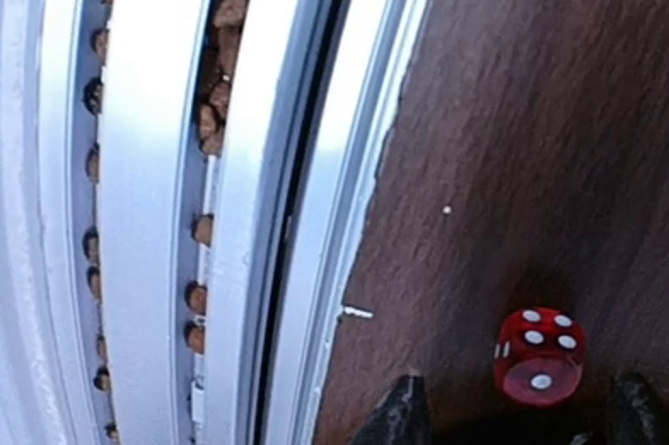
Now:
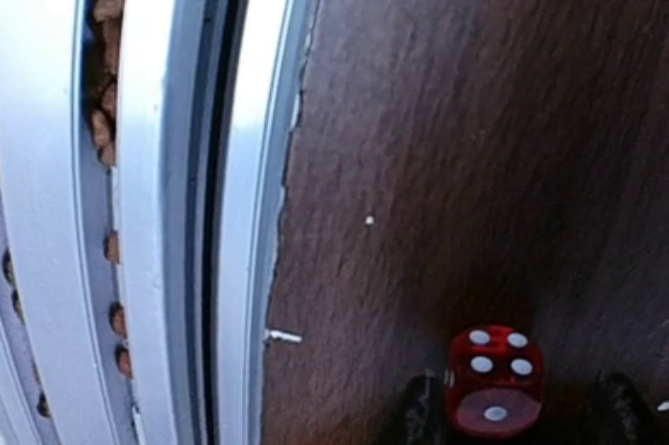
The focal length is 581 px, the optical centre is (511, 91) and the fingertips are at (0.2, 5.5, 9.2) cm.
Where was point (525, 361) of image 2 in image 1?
[570, 337]
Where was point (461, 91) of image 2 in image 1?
[534, 103]
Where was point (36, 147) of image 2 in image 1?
[143, 136]
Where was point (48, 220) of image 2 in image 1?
[144, 202]
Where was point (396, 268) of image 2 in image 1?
[465, 253]
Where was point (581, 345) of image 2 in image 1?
[616, 328]
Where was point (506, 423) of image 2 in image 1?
[549, 391]
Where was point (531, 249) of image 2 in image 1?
[581, 241]
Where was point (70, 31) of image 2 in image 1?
[191, 36]
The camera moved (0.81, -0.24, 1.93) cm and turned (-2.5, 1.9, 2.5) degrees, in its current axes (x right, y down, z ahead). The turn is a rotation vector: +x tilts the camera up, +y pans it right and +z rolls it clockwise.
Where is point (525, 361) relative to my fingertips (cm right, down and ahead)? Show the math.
In image 1: (570, 337)
Lens distortion: large, but it has little effect on this depth
Without the rotation = (570, 337) rotated by (2.5, -1.9, -2.5) degrees = (560, 305)
Disparity in y = 305 - 361 = -56 px
Pixels from centre = 305 - 91 = 214 px
Depth = (focal length * move down - pixels from centre * move ahead) / disparity = (581 * (-0.24) - 214 * 1.93) / (-56) = (-139.44 - 413.02) / (-56) = -552.46 / (-56) = 9.9 cm
Right of the camera: about 0.3 cm
Down from the camera: about 5.0 cm
Offset = (right, down, depth) - fingertips = (0.3, 5.0, 9.9) - (0.2, 5.5, 9.2) = (0.1, -0.5, 0.7) cm
Between the fingers? maybe
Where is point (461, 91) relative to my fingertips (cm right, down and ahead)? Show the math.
In image 1: (534, 103)
Lens distortion: small
Without the rotation = (534, 103) rotated by (2.5, -1.9, -2.5) degrees = (515, 77)
Disparity in x = 515 - 461 = 54 px
Pixels from centre = 515 - 511 = 4 px
Depth = (focal length * move right - pixels from centre * move ahead) / disparity = (581 * 0.81 - 4 * 1.93) / 54 = (470.61 - 7.72) / 54 = 462.89 / 54 = 8.6 cm
Right of the camera = (x - centre x) * depth / focal length = (461 - 511) * 8.6 / 581 = -0.7 cm
Down from the camera = (y - centre y) * depth / focal length = (91 - 91) * 8.6 / 581 = 0.0 cm
Offset = (right, down, depth) - fingertips = (-0.7, 0.0, 8.6) - (0.2, 5.5, 9.2) = (-0.9, -5.5, -0.6) cm
Between the fingers? no
